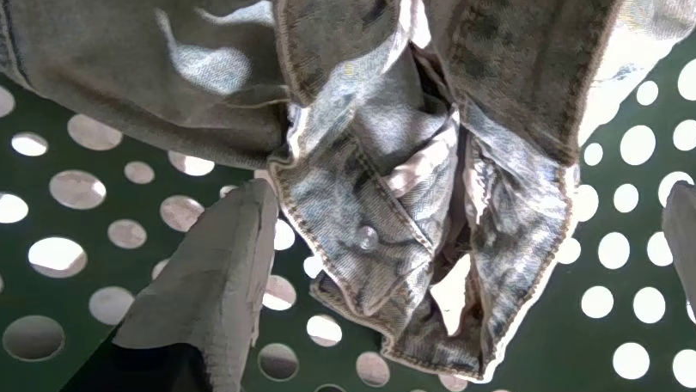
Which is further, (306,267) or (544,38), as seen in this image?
(306,267)

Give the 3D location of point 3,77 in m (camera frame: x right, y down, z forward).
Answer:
(-0.132, -0.045, 0.237)

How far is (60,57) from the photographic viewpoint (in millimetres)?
235

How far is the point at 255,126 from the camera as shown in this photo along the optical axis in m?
0.246

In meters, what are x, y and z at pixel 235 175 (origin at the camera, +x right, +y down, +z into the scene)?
(-0.049, -0.009, 0.257)

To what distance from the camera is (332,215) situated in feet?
0.650

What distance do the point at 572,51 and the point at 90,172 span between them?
0.188 meters

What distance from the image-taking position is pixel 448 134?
200 mm

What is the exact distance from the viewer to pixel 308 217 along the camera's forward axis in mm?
193

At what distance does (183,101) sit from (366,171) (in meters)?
0.085

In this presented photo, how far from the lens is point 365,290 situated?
0.676 ft

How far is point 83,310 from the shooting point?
195 mm

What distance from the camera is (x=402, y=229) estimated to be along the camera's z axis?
207 mm

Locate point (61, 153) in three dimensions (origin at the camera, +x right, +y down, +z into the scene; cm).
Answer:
(-10.8, -1.6, 22.9)

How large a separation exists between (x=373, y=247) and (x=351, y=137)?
4.2 cm

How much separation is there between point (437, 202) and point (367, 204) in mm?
27

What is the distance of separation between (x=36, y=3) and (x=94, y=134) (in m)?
0.050

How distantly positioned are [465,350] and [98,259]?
0.467 feet

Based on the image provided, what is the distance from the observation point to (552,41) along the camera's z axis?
0.115 meters
